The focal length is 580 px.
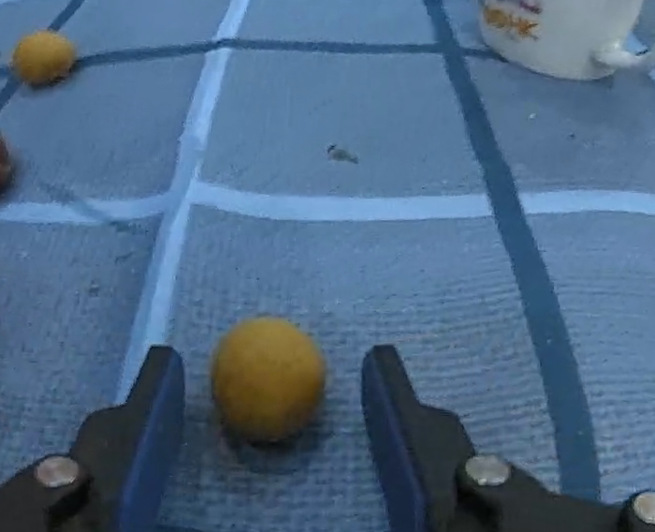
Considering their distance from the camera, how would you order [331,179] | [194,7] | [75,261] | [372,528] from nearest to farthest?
[372,528], [75,261], [331,179], [194,7]

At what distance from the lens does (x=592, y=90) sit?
0.739ft

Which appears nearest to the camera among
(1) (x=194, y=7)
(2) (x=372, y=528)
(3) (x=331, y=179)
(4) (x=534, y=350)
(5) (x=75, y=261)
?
(2) (x=372, y=528)

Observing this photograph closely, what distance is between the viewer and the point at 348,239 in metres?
0.167

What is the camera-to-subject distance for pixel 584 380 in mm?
132

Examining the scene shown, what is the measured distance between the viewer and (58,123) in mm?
212

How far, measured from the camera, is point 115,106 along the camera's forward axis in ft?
0.712

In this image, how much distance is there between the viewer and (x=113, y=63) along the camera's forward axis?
0.793 feet

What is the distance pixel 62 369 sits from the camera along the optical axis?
0.138m

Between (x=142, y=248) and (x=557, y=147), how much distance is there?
150 millimetres

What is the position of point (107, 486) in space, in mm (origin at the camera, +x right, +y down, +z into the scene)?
(-32, 34, 77)

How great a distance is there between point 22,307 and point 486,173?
15.4cm

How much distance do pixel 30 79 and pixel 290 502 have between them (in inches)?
8.56

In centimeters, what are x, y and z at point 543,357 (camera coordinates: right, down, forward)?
(5.5, 2.4, 13.8)

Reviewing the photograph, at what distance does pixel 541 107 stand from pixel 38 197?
0.644 feet

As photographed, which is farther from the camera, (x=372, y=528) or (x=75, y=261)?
(x=75, y=261)

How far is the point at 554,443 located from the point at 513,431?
0.010m

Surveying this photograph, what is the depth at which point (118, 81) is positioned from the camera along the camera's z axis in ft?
0.756

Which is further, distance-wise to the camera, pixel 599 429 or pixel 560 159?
pixel 560 159

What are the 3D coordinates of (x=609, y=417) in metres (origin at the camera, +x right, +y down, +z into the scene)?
(0.069, 0.038, 0.125)

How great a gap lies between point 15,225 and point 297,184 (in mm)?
97

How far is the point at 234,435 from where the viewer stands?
12.6 cm
